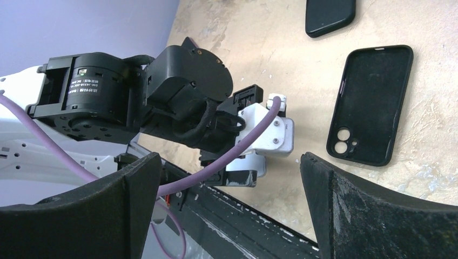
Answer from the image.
Can you tell me the distance from the gripper's fingers to the black phone case located at x=374, y=81? Round it. 0.25 meters
